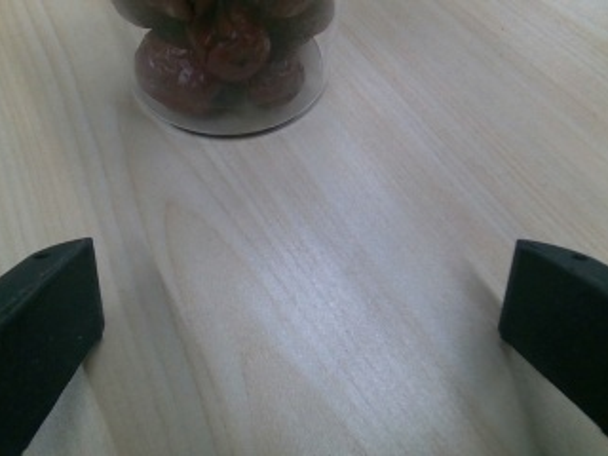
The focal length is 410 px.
**Question:** Please identify which of pixel (63, 168) and pixel (525, 407) is nearest the camera.
**Answer:** pixel (525, 407)

**Question:** Farther one, pixel (204, 168) or pixel (160, 308)?
**Answer:** pixel (204, 168)

**Question:** Distance of pixel (584, 265) from camera < 120 millimetres? True or false?
**Answer:** true

**Question:** What's the 3D distance pixel (160, 308) to pixel (584, 265) in millimetres? Roughly is fine. Say it as you would aloud.
**Answer:** one hundred one millimetres

**Question:** Tell me the distance between the camera and pixel (67, 120). (in millimetres) Roughly is fine. Say it as you would aloud.
**Answer:** one hundred forty-seven millimetres

**Question:** Find the distance between pixel (54, 215) and the camera. (in millimetres) Roughly is fine. Say it as you would aloud.
**Answer:** one hundred twenty-eight millimetres

**Question:** distance between pixel (525, 407) and pixel (67, 120) in millimetres? Roughly is fine. Say it as you would aloud.
**Answer:** one hundred seventy-four millimetres

